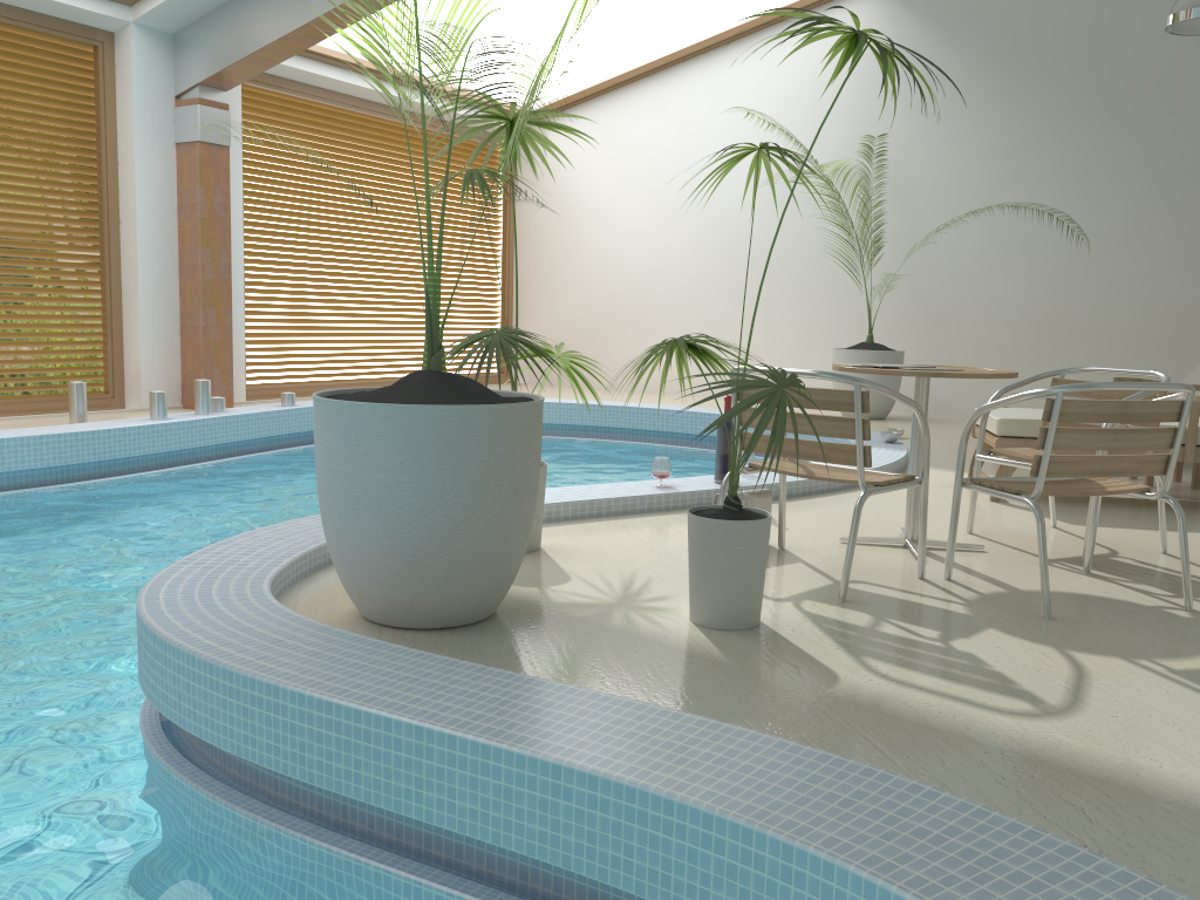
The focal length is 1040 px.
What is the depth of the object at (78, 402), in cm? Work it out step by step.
Opposite edges: (77, 380), (78, 422)
True span ≈ 29.4 cm
Span in pixels = √((78 - 77)² + (422 - 380)²) = 42 px
Depth = focal length · true span / span in pixels = 1040 · 29.4 / 42 = 728.0 cm
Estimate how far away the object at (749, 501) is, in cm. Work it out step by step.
Opposite edges: (715, 497), (772, 522)
True span ≈ 24.7 cm
Span in pixels = √((772 - 715)² + (522 - 497)²) = 62 px
Depth = focal length · true span / span in pixels = 1040 · 24.7 / 62 = 414.3 cm
